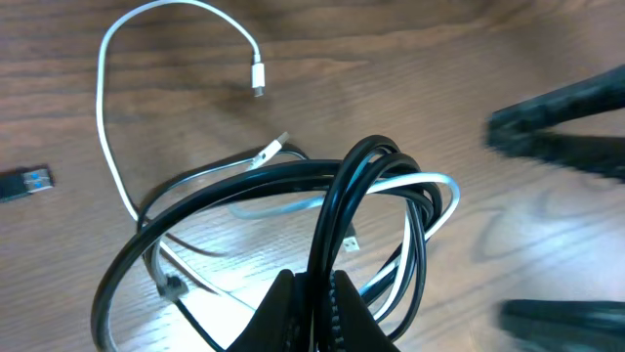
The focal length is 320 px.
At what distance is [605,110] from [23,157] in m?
0.293

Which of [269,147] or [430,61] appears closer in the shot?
[269,147]

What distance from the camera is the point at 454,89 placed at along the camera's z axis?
30.4 centimetres

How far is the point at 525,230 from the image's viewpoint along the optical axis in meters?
0.346

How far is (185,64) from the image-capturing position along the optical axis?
226 mm

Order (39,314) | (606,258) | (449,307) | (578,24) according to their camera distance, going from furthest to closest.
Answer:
(606,258) → (578,24) → (449,307) → (39,314)

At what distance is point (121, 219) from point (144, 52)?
4.59 inches

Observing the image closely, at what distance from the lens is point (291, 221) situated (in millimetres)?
259

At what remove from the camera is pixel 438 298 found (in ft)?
1.027

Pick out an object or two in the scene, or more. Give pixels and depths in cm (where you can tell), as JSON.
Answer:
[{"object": "white plug", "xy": [258, 80], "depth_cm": 24.2}, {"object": "black cable", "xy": [377, 156]}, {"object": "white cable", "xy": [100, 116]}]

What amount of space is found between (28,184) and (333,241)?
21.9cm

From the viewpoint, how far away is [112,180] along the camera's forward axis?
0.708ft

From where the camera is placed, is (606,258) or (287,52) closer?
(287,52)

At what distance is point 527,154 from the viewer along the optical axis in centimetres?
11.5

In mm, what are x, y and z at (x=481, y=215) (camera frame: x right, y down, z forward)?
(171, 40, 325)

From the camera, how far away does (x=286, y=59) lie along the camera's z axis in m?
0.250

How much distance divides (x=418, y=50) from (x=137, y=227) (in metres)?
0.274

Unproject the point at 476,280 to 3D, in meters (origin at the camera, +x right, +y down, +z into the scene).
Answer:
(0.167, 0.108, 0.328)
